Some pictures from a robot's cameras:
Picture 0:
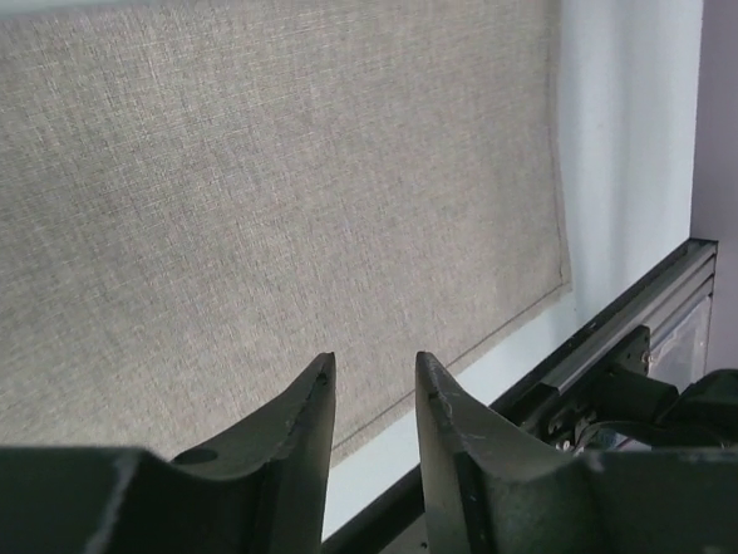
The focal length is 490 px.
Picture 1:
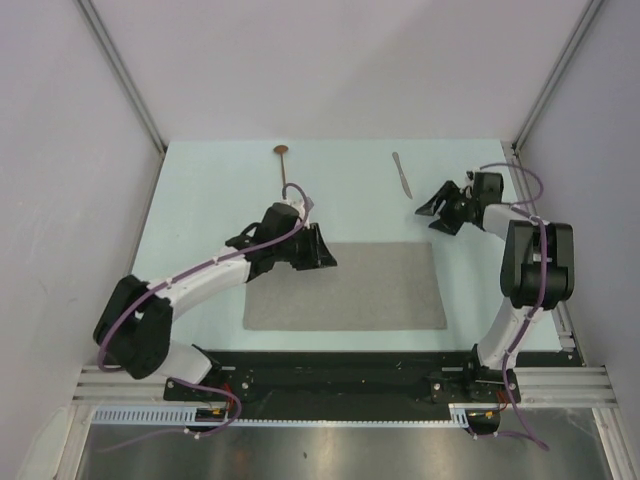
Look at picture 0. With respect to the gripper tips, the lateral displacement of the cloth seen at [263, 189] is 5.1 centimeters left.
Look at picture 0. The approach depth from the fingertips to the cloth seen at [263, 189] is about 10.2 centimeters.
